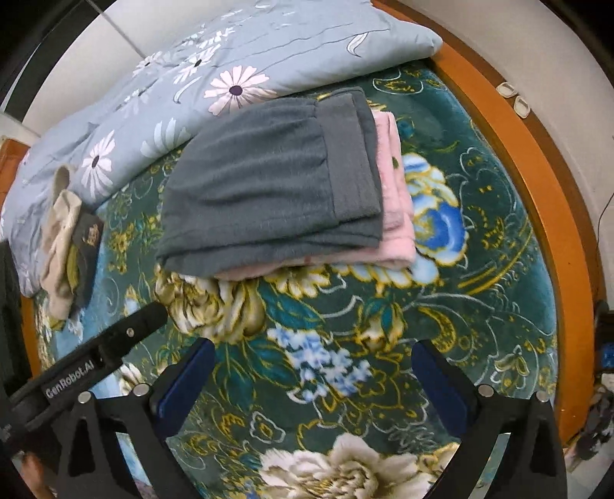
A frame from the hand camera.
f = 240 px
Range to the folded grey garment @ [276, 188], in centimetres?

Roughly 21.9 cm

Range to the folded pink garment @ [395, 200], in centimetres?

Roughly 23.0 cm

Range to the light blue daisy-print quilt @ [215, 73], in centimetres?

Roughly 33.9 cm

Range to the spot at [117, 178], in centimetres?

Roughly 40.2 cm

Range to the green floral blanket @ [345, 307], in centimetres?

Roughly 28.6 cm

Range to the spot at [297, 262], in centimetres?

Roughly 29.2 cm

